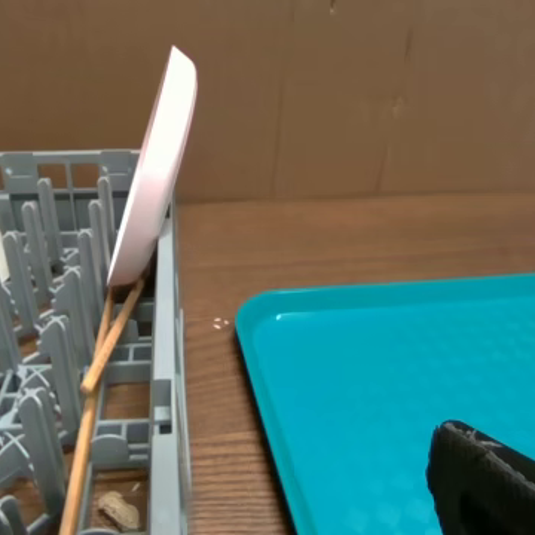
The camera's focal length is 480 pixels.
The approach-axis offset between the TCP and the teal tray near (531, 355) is 22.7cm.
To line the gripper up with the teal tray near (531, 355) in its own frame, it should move 25.1cm right and 14.6cm down.
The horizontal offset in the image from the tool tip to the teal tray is 25.1cm right.
